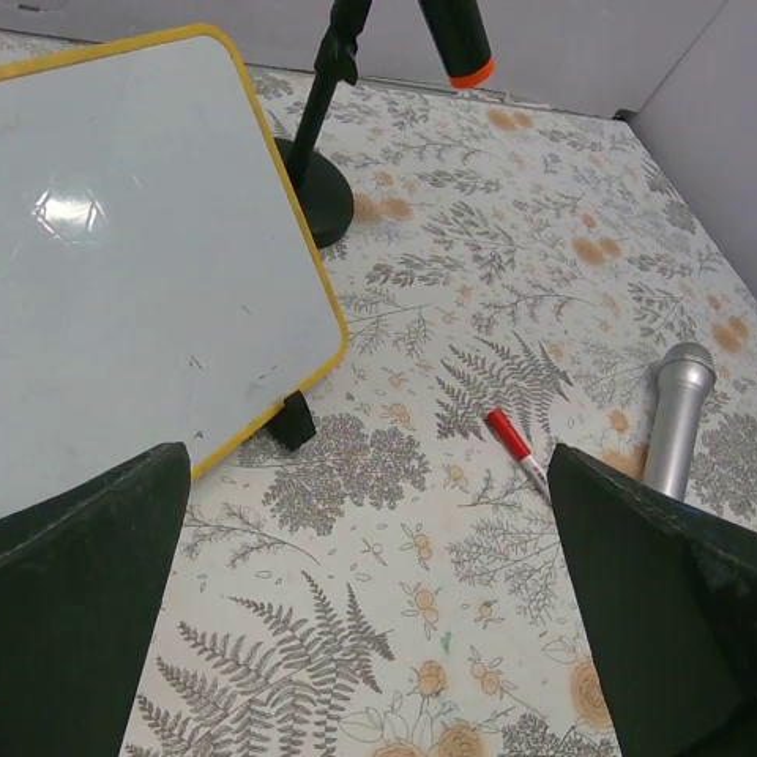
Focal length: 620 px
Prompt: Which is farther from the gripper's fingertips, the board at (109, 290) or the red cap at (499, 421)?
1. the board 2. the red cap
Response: 2

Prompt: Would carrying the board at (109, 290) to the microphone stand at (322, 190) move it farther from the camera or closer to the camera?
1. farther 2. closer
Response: 1

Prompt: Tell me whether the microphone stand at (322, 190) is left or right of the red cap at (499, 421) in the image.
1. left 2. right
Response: 1

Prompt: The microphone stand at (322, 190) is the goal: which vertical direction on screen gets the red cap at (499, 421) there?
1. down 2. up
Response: 2

